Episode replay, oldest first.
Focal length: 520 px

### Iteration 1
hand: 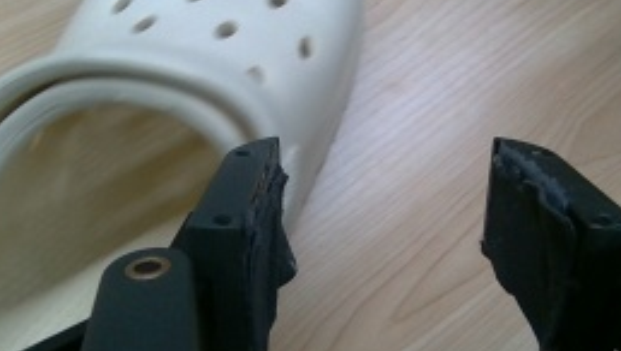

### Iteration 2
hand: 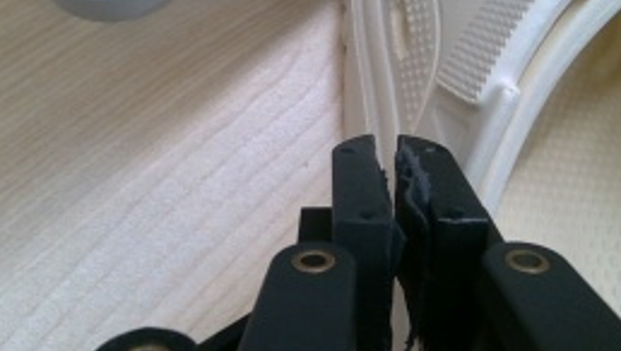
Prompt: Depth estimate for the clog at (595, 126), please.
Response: around 17.9 centimeters

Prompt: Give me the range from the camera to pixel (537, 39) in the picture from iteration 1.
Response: around 25.5 centimeters

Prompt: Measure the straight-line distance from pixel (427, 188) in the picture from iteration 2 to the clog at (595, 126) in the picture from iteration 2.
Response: around 12.6 centimeters

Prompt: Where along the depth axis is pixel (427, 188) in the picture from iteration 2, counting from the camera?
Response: around 8.5 centimeters

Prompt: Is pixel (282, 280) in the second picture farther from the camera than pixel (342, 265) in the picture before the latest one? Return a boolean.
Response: false

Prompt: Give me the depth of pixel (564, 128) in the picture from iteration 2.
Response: around 17.9 centimeters

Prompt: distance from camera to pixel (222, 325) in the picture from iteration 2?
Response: around 14.8 centimeters

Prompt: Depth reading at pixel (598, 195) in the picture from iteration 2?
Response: around 17.6 centimeters

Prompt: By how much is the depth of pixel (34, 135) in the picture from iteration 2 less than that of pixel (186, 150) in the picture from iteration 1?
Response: 6.0 centimeters

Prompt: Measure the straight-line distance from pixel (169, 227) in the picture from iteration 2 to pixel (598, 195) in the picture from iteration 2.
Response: around 14.3 centimeters

